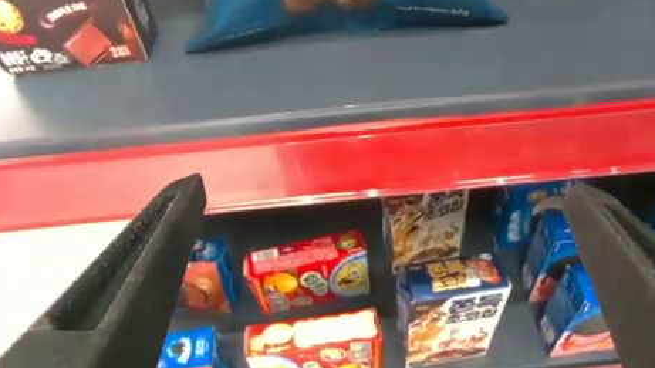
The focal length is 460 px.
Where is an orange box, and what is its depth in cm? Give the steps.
Position in the image: (311, 350)
Edges: (247, 358), (380, 340)
Span in the image = sqrt((380 - 247)^2 + (358 - 340)^2) = 134 px
Actual span ≈ 15.4 cm
Depth = focal length * actual span / span in the image = 460 * 15.4 / 134 = 52.9 cm
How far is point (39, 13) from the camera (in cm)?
26.6
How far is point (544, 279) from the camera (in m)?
0.60
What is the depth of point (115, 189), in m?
0.26
